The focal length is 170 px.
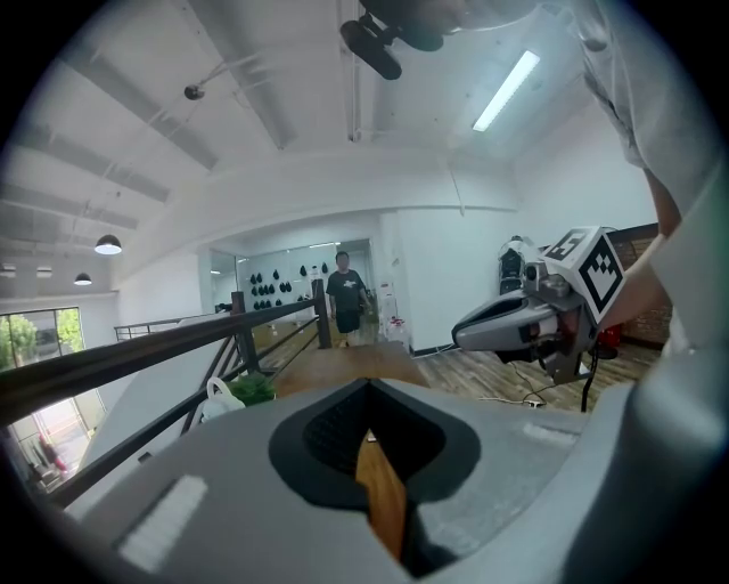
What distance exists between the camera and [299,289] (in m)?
4.130

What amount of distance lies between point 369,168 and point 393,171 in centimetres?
35.6

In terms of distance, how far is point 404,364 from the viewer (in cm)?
67.7

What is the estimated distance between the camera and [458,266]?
7.532 ft

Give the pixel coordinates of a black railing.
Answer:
(171,347)

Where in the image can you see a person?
(345, 299)

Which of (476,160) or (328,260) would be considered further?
(328,260)

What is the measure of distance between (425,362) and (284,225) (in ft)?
9.229

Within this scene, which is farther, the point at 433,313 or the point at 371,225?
the point at 371,225

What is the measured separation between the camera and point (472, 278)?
2300mm

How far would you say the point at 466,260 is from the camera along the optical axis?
7.524 ft

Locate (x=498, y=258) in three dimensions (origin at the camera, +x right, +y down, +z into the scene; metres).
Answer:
(2.085, -0.534, 2.294)

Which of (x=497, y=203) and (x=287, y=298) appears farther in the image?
(x=287, y=298)

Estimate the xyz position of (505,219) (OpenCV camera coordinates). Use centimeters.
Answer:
(232.3, -121.3, 228.1)

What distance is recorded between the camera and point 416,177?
222.0cm

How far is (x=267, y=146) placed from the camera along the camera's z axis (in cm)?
204.5

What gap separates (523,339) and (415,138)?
3209mm

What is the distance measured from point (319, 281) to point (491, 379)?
235.8cm

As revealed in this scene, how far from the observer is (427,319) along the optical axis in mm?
2315
